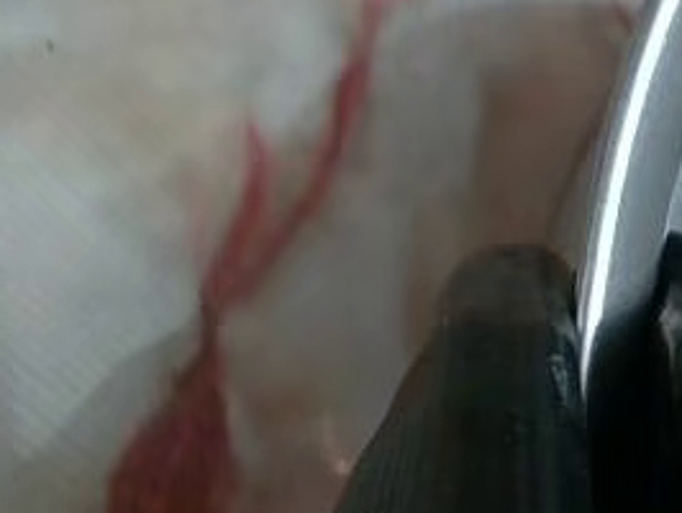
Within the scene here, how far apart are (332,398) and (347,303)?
1.2cm

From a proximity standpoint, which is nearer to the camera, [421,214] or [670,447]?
[670,447]

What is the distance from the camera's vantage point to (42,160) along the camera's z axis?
4.63 inches

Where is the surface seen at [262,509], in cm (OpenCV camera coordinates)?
(-0.9, 2.9, 12.4)

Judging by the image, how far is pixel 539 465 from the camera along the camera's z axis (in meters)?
0.061

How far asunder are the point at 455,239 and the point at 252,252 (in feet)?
0.091

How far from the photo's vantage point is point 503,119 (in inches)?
5.61

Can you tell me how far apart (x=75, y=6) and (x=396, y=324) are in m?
0.053

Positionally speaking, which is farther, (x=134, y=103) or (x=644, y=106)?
(x=134, y=103)

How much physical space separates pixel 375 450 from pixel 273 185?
0.204 ft

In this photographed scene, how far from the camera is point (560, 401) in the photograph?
0.219ft

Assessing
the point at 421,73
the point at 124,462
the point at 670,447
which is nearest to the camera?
the point at 670,447

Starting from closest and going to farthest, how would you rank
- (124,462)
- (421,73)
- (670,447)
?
(670,447), (124,462), (421,73)

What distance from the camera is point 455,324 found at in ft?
0.248

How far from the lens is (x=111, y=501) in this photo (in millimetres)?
118

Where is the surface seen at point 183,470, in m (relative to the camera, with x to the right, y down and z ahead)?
(-0.017, 0.024, 0.121)

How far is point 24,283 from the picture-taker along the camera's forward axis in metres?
0.115

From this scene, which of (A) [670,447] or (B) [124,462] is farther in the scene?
(B) [124,462]

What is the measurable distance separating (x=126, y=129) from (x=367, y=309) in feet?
0.117

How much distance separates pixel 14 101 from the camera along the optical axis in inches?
4.62

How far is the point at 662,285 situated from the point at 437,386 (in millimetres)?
24

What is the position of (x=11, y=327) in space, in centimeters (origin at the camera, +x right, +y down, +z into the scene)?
(-3.3, 0.7, 11.4)

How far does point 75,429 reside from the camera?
0.115m
